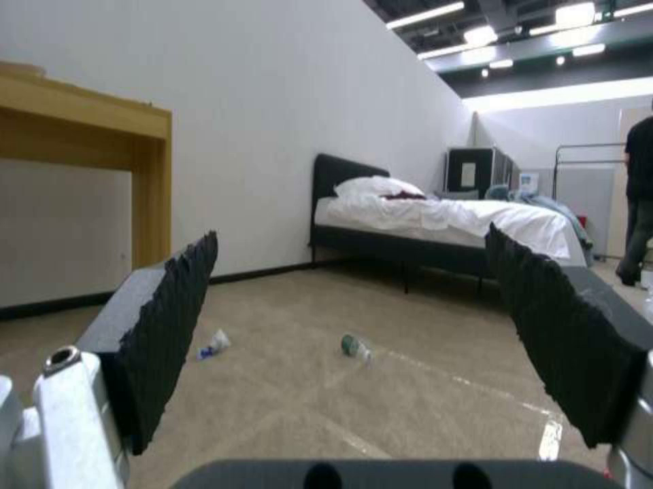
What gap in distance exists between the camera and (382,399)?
116.1 centimetres

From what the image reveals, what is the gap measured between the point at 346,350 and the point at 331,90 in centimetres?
233.3

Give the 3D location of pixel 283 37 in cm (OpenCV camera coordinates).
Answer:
(-36.2, -128.2, 273.4)

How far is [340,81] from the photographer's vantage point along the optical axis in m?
3.348

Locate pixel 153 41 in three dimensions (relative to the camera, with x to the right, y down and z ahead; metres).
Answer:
(-1.034, -0.900, 1.950)

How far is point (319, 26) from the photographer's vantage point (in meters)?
3.049

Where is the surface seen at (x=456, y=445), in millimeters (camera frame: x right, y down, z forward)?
(375, 441, 955)

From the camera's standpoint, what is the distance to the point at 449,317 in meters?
2.085

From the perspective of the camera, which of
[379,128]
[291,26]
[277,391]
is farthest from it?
[379,128]

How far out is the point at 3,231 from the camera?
4.951 feet

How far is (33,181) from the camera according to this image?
62.25 inches

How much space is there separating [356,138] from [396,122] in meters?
0.932

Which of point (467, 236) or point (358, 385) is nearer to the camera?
point (358, 385)

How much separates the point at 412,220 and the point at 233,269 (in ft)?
4.521

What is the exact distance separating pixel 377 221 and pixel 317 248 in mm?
801

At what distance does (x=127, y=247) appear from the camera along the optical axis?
1.917 metres

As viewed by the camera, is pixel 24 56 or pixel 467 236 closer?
pixel 24 56

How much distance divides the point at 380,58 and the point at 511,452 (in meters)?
3.640

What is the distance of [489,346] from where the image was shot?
1.686 m

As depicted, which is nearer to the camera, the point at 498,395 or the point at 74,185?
the point at 498,395

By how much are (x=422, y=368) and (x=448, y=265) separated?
3.599 ft

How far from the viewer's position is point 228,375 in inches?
48.41

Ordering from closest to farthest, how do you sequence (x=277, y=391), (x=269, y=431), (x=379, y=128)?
(x=269, y=431) < (x=277, y=391) < (x=379, y=128)
